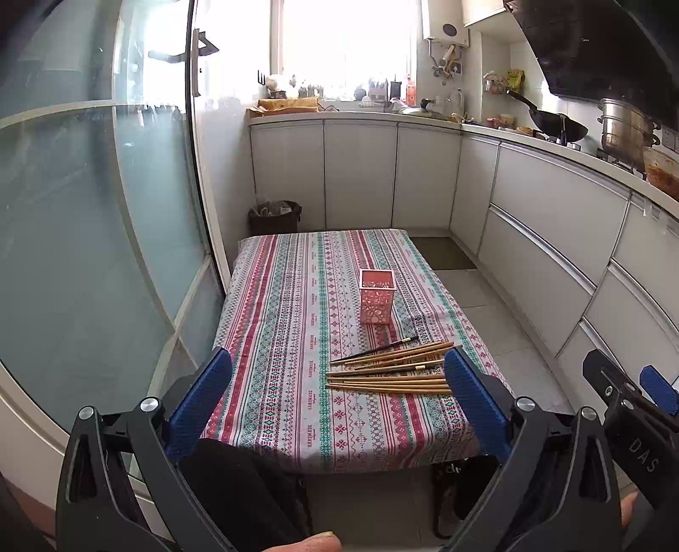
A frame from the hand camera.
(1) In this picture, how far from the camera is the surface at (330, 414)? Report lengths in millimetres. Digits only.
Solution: 397
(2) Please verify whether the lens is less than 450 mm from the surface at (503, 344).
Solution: nope
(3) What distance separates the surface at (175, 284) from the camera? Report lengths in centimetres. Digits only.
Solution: 41.1
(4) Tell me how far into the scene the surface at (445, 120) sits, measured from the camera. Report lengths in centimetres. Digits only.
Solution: 127.6
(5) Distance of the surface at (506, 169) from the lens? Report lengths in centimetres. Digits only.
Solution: 93.5
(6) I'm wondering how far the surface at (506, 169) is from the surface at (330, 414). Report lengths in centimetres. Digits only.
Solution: 118.2
